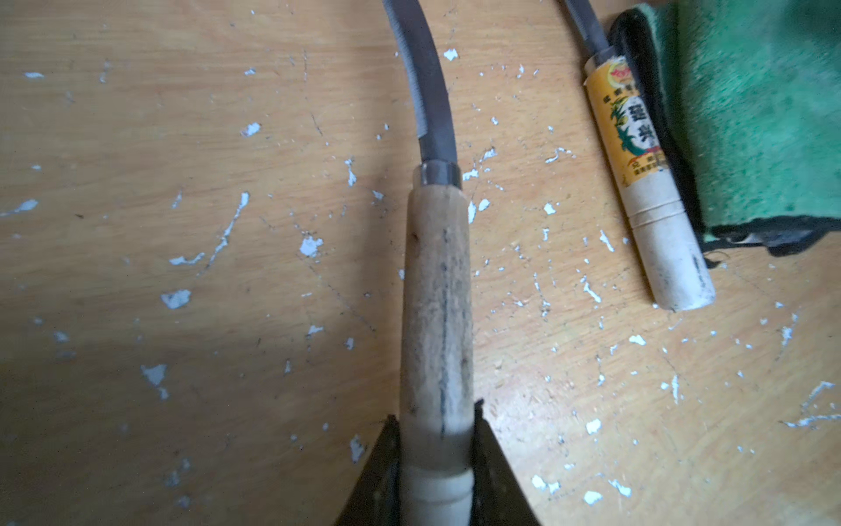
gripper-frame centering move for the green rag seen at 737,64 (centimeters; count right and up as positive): [14.7, 10.6]
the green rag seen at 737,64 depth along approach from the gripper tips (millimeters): 104
